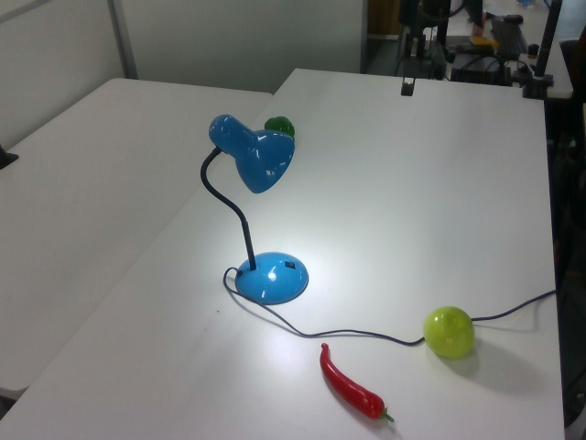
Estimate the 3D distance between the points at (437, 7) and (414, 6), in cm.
3.9
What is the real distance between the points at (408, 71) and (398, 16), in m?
0.096
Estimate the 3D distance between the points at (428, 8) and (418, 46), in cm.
6.2
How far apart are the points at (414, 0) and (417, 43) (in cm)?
6.9
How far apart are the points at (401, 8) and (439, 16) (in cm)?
6.6
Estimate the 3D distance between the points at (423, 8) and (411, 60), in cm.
8.5
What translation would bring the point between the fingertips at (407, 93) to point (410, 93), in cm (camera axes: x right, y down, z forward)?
0.2, 0.3, -1.3
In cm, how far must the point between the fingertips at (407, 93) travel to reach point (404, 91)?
1.7
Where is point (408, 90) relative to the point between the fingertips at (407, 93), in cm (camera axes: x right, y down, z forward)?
-0.2, -0.1, -1.7
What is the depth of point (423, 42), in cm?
97.3
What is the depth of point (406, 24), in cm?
95.1
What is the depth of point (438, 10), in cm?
93.7
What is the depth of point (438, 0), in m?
0.926
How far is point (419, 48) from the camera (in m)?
0.965
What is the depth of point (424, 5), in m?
0.925
